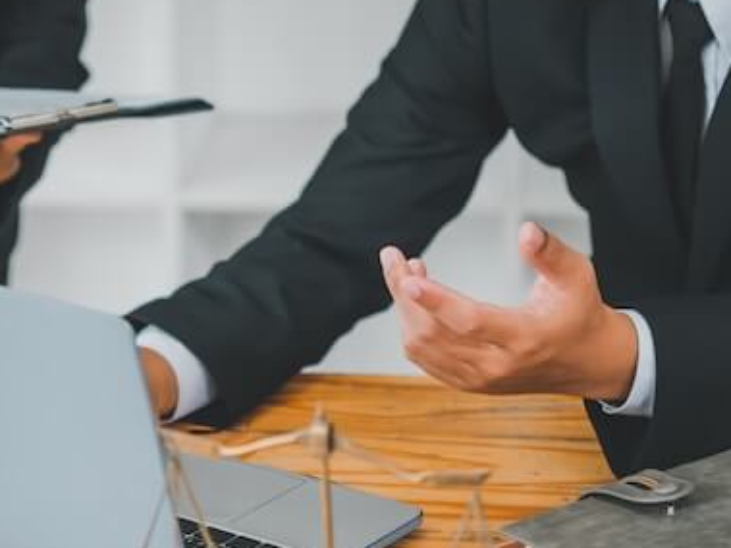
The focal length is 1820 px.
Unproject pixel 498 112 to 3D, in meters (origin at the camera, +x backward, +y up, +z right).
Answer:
(-1.83, 0.16, 0.13)

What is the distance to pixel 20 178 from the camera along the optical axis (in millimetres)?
1997

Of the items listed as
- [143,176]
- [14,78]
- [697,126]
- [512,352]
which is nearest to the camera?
[512,352]

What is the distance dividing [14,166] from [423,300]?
2.78 feet

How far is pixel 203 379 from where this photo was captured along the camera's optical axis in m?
1.44

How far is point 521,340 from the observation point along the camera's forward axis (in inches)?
49.6

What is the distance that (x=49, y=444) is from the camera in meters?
1.04

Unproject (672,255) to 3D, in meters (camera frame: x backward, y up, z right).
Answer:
(-1.69, 0.02, 0.28)

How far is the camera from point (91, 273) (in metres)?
3.20

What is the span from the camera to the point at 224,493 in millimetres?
1251

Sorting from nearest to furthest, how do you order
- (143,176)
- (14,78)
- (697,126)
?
1. (697,126)
2. (14,78)
3. (143,176)

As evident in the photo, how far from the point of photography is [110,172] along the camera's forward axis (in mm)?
2897

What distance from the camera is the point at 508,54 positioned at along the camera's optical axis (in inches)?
68.7

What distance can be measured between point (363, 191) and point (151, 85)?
135cm

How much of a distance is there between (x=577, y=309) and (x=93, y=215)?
199cm

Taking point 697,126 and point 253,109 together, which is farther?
point 253,109

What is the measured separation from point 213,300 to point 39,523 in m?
0.45

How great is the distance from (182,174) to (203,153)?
16 cm

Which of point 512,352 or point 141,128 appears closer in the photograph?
point 512,352

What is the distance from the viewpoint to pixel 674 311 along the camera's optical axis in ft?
4.58

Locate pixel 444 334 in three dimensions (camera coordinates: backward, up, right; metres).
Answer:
(-1.26, -0.04, 0.05)

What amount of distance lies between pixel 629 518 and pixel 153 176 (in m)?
1.83
